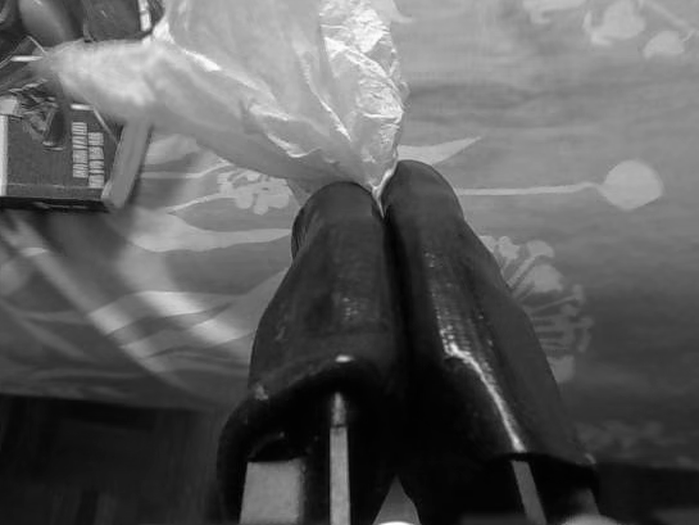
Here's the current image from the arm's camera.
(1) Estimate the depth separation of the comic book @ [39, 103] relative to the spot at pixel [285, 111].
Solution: Seen from the camera, the comic book @ [39, 103] lies further off than the spot at pixel [285, 111] by about 14.5 cm.
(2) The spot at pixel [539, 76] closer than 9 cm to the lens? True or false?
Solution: false
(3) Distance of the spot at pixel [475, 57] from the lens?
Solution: Seen from the camera, the spot at pixel [475, 57] lies at a depth of 22.7 cm.
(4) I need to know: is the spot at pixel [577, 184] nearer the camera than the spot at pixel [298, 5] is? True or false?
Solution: false
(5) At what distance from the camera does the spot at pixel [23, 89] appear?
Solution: The depth at the spot at pixel [23, 89] is 24.1 cm.
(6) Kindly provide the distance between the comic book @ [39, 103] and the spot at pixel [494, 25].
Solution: In the real scene, the comic book @ [39, 103] and the spot at pixel [494, 25] are separated by 21.1 cm, point to point.
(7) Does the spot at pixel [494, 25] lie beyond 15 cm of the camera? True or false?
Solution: true
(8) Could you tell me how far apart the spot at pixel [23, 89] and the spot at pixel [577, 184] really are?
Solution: The distance of the spot at pixel [23, 89] from the spot at pixel [577, 184] is about 25.0 cm.
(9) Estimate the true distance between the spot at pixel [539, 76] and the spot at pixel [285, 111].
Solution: distance from the spot at pixel [539, 76] to the spot at pixel [285, 111] is roughly 16.7 cm
